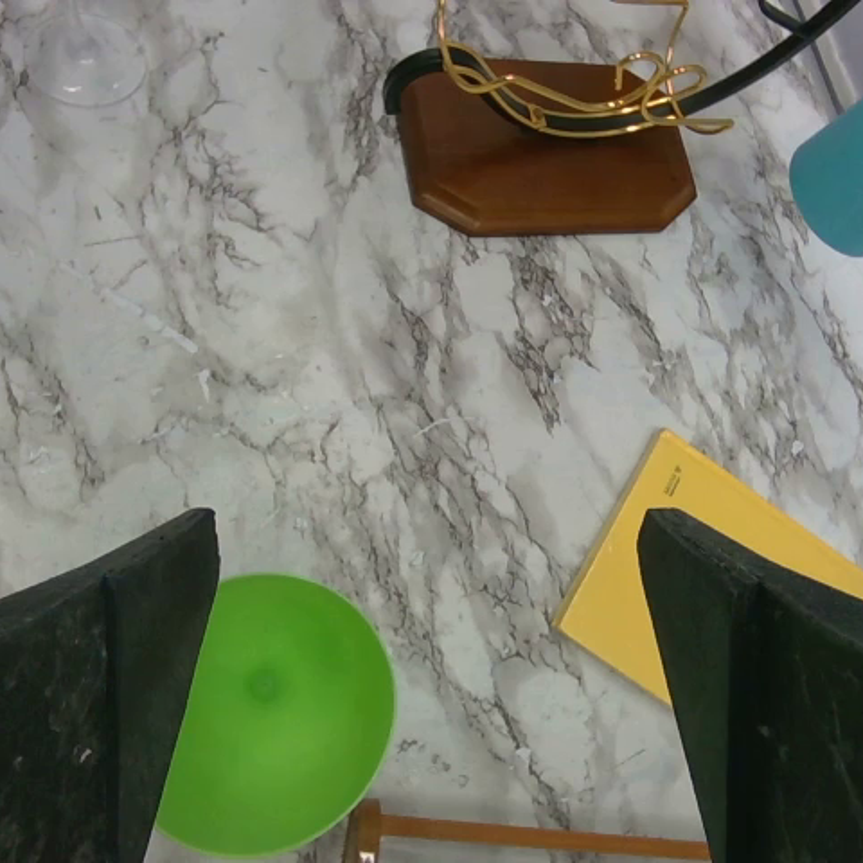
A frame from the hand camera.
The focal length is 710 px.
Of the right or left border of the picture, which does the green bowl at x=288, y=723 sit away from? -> right
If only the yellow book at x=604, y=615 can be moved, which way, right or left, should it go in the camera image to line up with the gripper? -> left
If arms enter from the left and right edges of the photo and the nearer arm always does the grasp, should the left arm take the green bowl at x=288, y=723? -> yes
